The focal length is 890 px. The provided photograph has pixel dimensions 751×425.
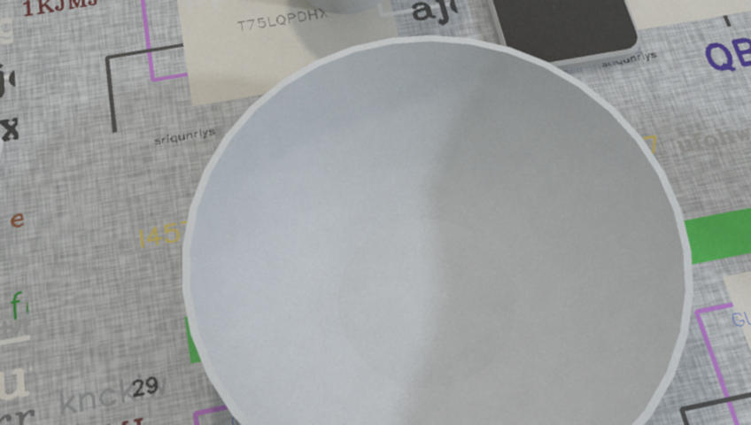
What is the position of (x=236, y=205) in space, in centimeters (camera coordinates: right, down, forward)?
(-5.8, -0.3, 37.2)

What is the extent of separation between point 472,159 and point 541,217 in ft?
0.135

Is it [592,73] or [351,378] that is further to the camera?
[592,73]

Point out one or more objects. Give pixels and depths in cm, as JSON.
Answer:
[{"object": "bowl", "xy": [436, 247], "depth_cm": 40.8}]

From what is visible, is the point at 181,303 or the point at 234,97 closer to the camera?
the point at 181,303

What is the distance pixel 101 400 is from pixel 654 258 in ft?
0.788

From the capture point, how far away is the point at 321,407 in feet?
1.193

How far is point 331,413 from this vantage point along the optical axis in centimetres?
36.4

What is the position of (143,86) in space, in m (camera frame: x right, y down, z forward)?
(-0.116, -0.063, 0.444)

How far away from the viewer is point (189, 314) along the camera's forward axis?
328 mm

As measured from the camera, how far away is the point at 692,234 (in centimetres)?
41.7

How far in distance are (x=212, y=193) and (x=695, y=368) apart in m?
0.223

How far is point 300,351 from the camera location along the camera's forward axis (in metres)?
0.379

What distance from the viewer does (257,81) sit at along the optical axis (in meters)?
0.446

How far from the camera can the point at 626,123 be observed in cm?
36.2

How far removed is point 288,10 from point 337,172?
10.8 cm

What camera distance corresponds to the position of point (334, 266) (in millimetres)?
403
